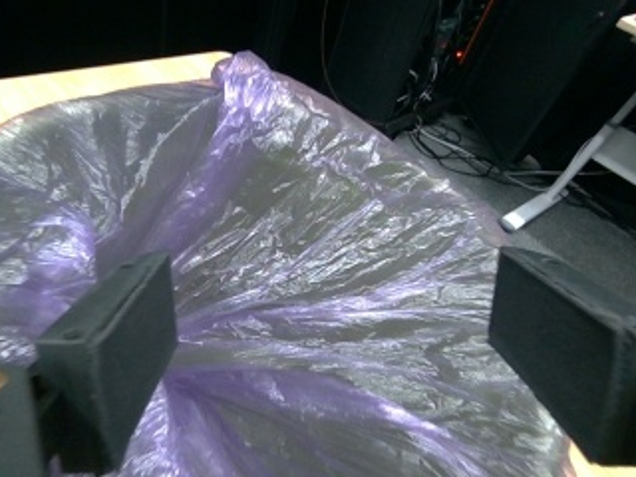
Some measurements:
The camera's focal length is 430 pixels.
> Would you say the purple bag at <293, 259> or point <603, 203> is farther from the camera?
Point <603, 203>.
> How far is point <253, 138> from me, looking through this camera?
Approx. 16.6 cm.
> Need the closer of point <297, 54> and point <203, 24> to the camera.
Point <203, 24>.
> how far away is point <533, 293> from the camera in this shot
Approx. 8.5 cm.
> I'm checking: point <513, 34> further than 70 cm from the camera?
Yes.
